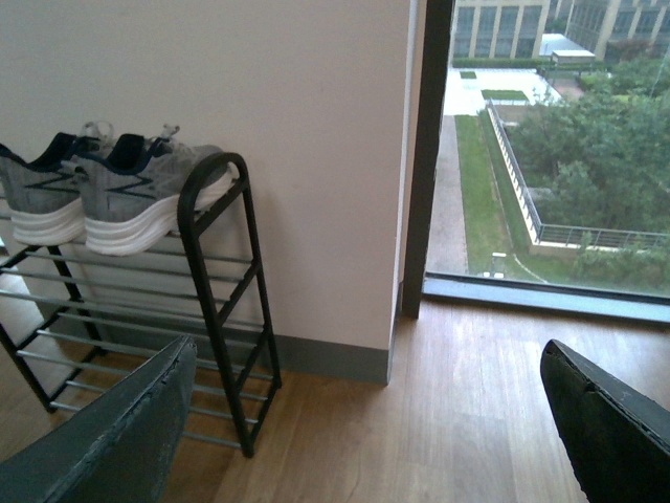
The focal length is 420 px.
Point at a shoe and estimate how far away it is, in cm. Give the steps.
Position in the image: (129, 188)
Endpoints: (139, 135), (162, 236)
Apparent size = √((162 − 139)² + (236 − 135)²) = 104 px
Physical size ≈ 12.9 cm
Distance from the camera = focal length × physical size ÷ apparent size = 420 × 12.9 ÷ 104 = 52.1 cm
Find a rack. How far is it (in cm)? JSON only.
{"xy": [101, 303], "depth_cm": 93.1}
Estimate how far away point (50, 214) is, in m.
0.55
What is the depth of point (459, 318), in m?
1.10
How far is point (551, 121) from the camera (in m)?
0.89
